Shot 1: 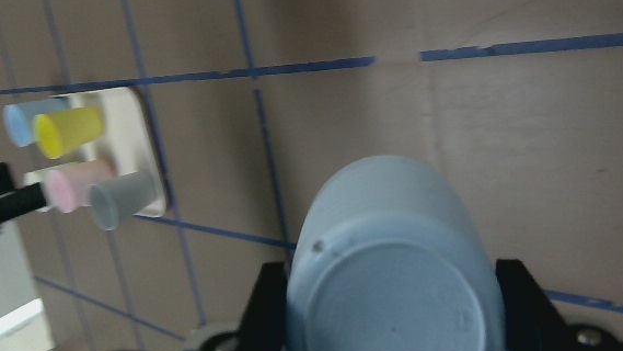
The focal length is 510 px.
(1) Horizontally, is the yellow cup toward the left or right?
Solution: left
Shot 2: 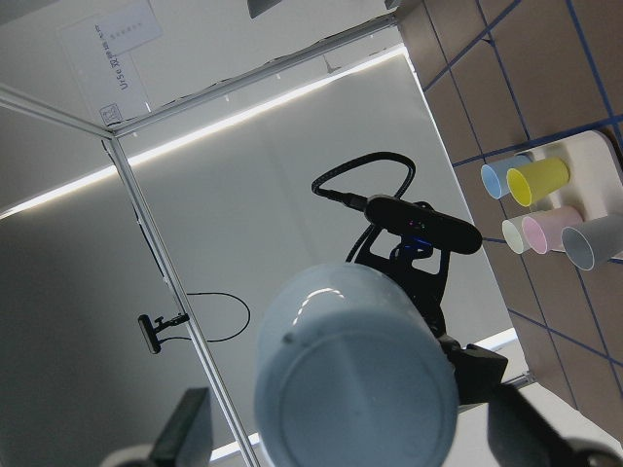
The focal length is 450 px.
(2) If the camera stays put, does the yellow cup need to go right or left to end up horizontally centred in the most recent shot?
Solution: left
